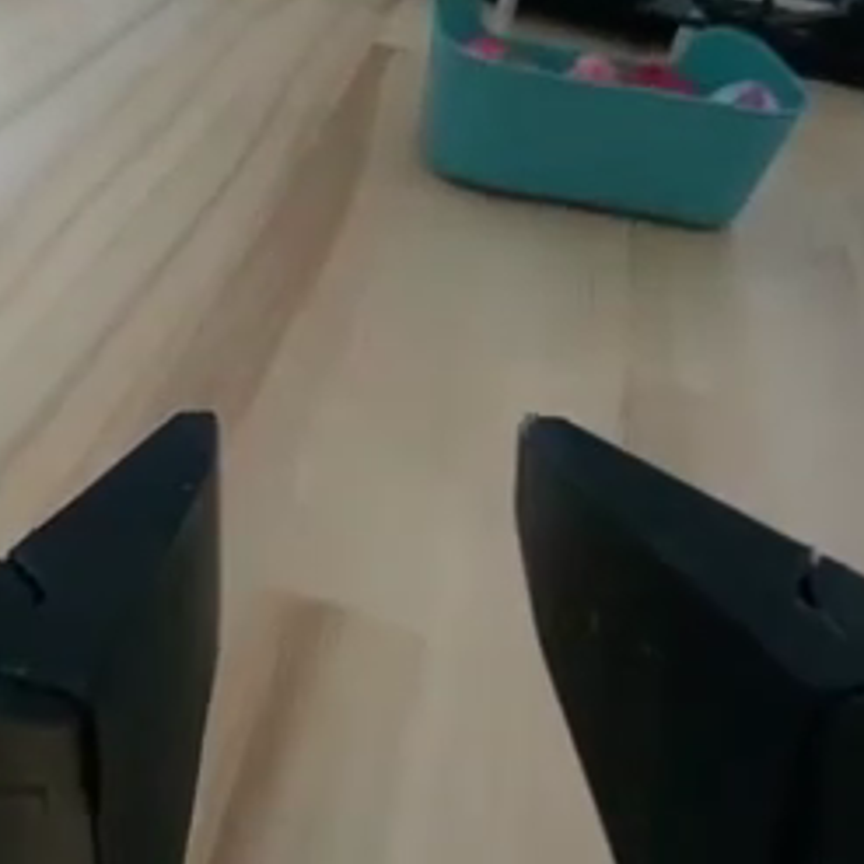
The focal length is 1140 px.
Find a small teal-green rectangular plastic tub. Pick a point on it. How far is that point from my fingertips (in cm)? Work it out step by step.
Where the fingertips would meet: at (371, 477), depth ≈ 11.0 cm
Small teal-green rectangular plastic tub: at (645, 152), depth ≈ 45.8 cm
Ahead = object depth - fingertip depth = 45.8 - 11.0 = 34.8 cm
Right of the fingertips ≈ 14.3 cm
Down from the fingertips ≈ -7.1 cm
Straight-line distance = √(ahead² + right² + down²) = √(34.8² + 14.3² + (-7.1)²) = 38.3 cm
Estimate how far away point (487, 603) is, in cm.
28.3
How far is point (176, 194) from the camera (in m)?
0.439
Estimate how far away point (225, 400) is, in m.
0.337
